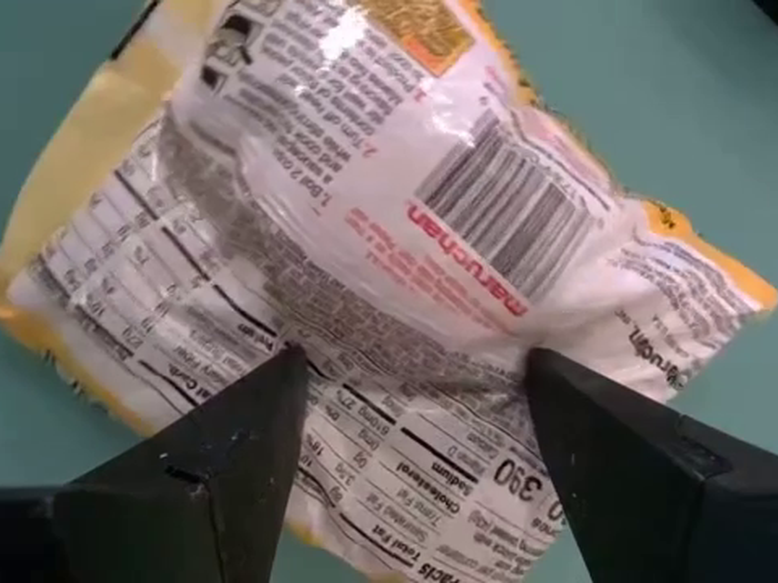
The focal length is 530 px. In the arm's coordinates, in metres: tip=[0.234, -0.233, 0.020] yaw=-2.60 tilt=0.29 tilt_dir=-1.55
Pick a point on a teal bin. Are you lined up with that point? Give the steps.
Teal bin: at (725, 127)
Going straight down, the gripper lands at: (428, 381)
Gap right in the image ≈ 0.096 m
Gap up in the image ≈ 0.061 m
Image right, in the arm's axes = (cos(yaw), sin(yaw)) = (cos(-2.60), sin(-2.60)) = (-0.857, -0.516)
Image up, in the arm's axes = (-sin(yaw), cos(yaw)) = (0.516, -0.857)
Move = gap right × image right + gap up × image up = 0.096 × (-0.857, -0.516) + 0.061 × (0.516, -0.857) = (-0.051, -0.102) m
New position = tip + move = (0.234, -0.233) + (-0.051, -0.102) = (0.183, -0.335) m
Distance to move = √((-0.051)² + (-0.102)²) = 0.114 m
Lined up (within 0.02 m)? 0.114 ≥ 0.02, so no
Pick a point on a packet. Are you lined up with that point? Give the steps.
Packet: at (313, 185)
Going straight down, the gripper lands at: (428, 381)
Gap right in the image ≈ -0.023 m
Gap up in the image ≈ 0.039 m
Image right, in the arm's axes = (cos(yaw), sin(yaw)) = (cos(-2.60), sin(-2.60)) = (-0.857, -0.516)
Image up, in the arm's axes = (-sin(yaw), cos(yaw)) = (0.516, -0.857)
Move = gap right × image right + gap up × image up = -0.023 × (-0.857, -0.516) + 0.039 × (0.516, -0.857) = (0.040, -0.022) m
New position = tip + move = (0.234, -0.233) + (0.040, -0.022) = (0.274, -0.255) m
Distance to move = √(0.040² + (-0.022)²) = 0.046 m
Lined up (within 0.02 m)? 0.046 ≥ 0.02, so no
